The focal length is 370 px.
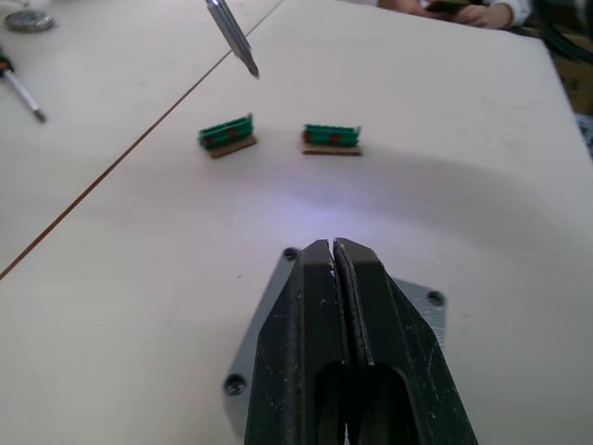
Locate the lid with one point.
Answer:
(422, 311)

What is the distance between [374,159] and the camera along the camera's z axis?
31.0 centimetres

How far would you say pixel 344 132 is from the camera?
306 millimetres

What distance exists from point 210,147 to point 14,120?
171mm

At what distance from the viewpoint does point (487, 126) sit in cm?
36.3

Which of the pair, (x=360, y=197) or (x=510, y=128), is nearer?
(x=360, y=197)

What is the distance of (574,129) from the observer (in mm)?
376

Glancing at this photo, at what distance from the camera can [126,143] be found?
298 millimetres

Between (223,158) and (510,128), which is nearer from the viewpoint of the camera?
(223,158)

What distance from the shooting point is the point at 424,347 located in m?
0.062

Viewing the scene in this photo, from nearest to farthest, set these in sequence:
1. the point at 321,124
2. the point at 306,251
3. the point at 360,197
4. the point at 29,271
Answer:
the point at 306,251 → the point at 29,271 → the point at 360,197 → the point at 321,124

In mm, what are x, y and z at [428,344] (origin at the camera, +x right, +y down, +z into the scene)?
(23, 21, 63)

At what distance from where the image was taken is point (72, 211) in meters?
0.246

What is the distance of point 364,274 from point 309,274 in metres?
0.011

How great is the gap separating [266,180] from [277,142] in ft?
0.160

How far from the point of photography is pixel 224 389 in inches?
5.07

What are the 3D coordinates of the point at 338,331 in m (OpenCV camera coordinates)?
(0.007, 0.019, 0.063)

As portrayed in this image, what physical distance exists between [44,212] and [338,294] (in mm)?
249
